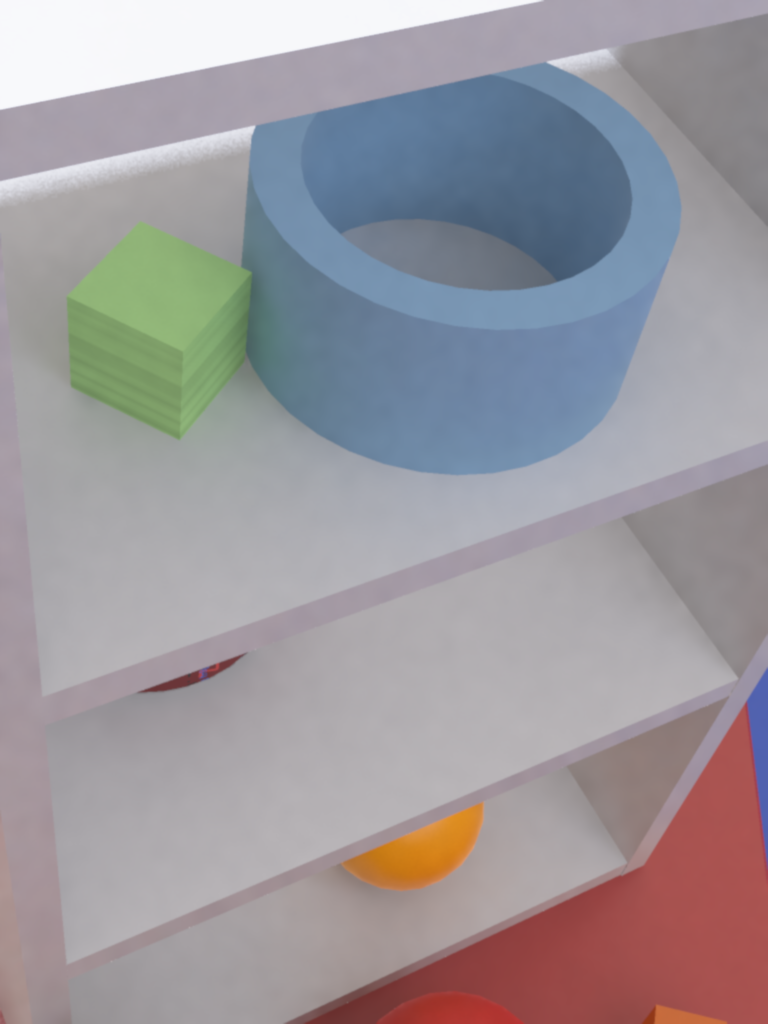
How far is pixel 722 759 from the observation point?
2.170 ft

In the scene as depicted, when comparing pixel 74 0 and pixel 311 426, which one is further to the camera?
pixel 311 426

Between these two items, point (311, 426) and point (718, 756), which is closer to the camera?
point (311, 426)

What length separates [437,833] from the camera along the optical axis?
0.554m

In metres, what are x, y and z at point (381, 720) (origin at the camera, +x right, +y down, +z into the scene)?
(-0.001, 0.065, 0.473)

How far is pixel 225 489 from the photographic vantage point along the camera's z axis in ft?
1.112

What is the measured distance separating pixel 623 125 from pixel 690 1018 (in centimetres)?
34.8

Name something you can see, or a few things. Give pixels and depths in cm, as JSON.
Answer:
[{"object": "block", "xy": [158, 329], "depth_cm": 32.6}]

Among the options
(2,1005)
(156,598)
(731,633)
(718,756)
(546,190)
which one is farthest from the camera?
(718,756)

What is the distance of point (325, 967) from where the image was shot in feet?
1.869

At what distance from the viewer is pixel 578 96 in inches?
14.38

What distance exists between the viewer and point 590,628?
50.5 centimetres

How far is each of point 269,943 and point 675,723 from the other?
17.4 centimetres

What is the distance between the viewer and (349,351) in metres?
0.327

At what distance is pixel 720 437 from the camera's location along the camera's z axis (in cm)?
36.9

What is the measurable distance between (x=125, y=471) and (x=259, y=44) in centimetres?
15.0

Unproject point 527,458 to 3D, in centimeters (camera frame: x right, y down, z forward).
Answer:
(3.3, -1.2, 35.2)

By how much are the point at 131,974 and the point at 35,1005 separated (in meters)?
0.138
